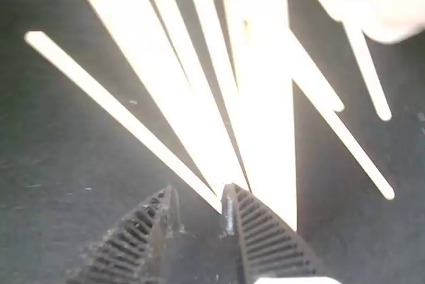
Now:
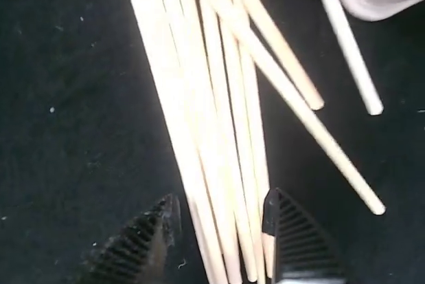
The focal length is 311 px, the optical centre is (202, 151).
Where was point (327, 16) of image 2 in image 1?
[348, 43]
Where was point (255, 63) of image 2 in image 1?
[290, 78]
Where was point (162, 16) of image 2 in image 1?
[223, 41]
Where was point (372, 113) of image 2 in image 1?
[383, 118]
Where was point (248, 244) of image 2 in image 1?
hidden
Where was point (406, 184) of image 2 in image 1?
[411, 182]
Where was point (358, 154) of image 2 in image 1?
[371, 155]
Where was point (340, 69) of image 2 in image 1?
[357, 84]
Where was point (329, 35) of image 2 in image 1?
[349, 58]
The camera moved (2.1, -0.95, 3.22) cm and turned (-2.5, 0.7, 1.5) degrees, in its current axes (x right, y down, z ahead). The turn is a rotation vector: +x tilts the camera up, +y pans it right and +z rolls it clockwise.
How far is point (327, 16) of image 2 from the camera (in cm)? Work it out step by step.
In image 1: (348, 43)
Lens distortion: small
Corrected for the turn = (348, 43) rotated by (2.5, -0.7, -1.5) degrees = (343, 24)
Parallax in x = 343 - 327 = 16 px
Pixels from centre = 343 - 202 = 141 px
Depth = (focal length * move right - pixels from centre * move ahead) / parallax = (311 * 2.1 - 141 * 3.22) / 16 = (653.1 - 454.02) / 16 = 199.08 / 16 = 12.4 cm
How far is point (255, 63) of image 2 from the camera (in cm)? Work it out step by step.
In image 1: (290, 78)
Lens distortion: small
Corrected for the turn = (290, 78) rotated by (2.5, -0.7, -1.5) degrees = (285, 62)
Parallax in x = 285 - 255 = 30 px
Pixels from centre = 285 - 202 = 83 px
Depth = (focal length * move right - pixels from centre * move ahead) / parallax = (311 * 2.1 - 83 * 3.22) / 30 = (653.1 - 267.26) / 30 = 385.84 / 30 = 12.9 cm
